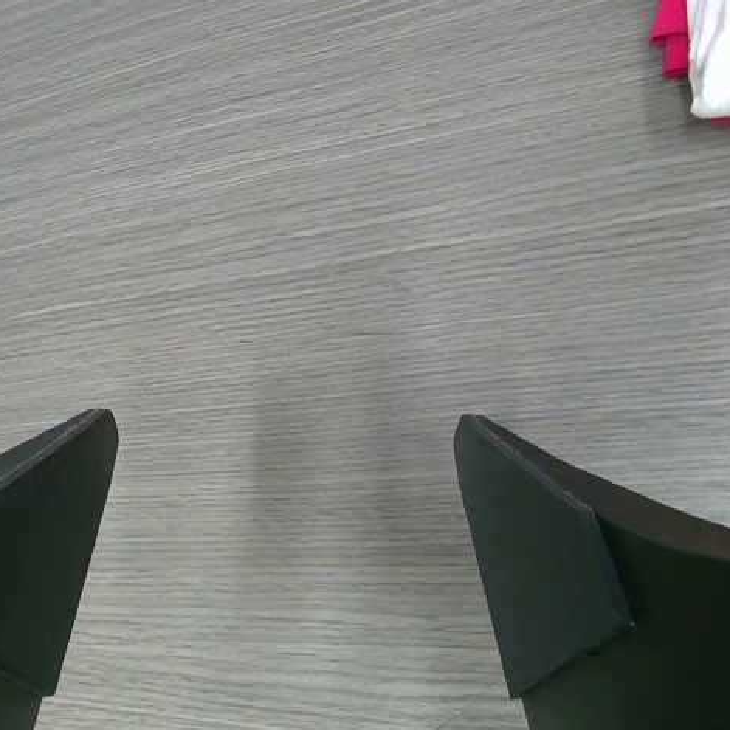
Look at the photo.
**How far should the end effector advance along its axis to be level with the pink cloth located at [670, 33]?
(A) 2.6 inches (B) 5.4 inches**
(B)

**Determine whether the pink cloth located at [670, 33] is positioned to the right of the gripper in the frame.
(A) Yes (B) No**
(A)

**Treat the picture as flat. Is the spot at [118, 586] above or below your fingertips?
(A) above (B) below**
(B)

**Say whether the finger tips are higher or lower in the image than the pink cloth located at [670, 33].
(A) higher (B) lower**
(B)

